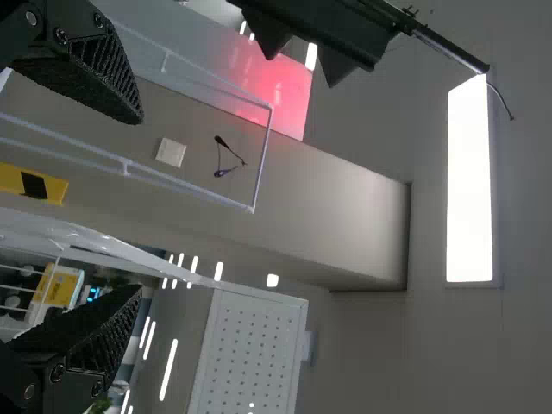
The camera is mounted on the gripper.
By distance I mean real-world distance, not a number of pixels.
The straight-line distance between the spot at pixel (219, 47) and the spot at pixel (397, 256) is 163 cm.
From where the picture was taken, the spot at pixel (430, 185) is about 215 cm away.
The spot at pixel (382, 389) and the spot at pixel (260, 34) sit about 204 cm from each other.
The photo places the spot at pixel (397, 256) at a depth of 208 cm.
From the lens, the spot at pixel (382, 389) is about 199 cm away.
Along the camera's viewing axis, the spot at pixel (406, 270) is 209 cm out.
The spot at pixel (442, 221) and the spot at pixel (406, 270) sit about 37 cm from each other.
